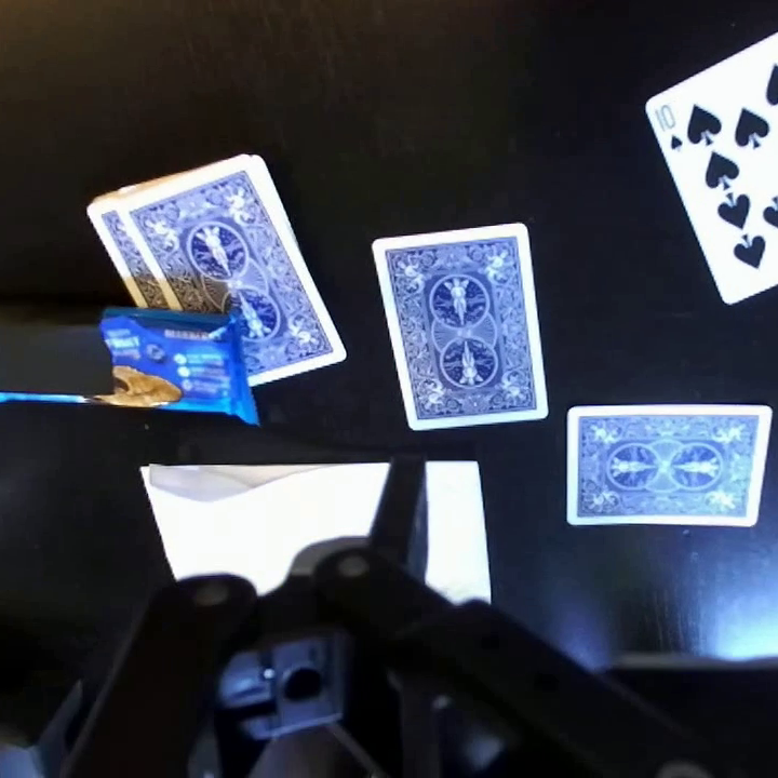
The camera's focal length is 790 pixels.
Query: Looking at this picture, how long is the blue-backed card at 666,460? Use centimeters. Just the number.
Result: 9.0
